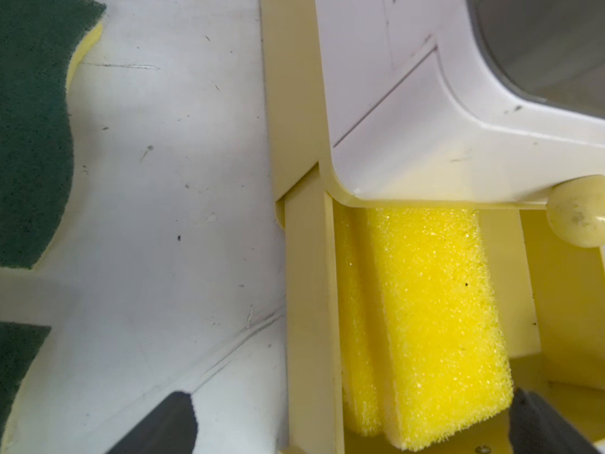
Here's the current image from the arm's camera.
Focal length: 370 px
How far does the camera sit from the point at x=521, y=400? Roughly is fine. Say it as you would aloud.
nine centimetres
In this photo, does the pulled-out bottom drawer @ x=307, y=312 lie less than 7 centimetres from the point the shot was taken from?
no
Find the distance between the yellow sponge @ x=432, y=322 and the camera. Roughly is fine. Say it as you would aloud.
seventeen centimetres
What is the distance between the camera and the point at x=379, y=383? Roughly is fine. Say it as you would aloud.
eighteen centimetres
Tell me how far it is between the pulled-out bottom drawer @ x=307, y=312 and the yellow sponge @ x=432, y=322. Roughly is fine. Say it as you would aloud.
six centimetres
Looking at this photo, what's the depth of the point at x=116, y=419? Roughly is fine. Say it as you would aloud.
seventeen centimetres
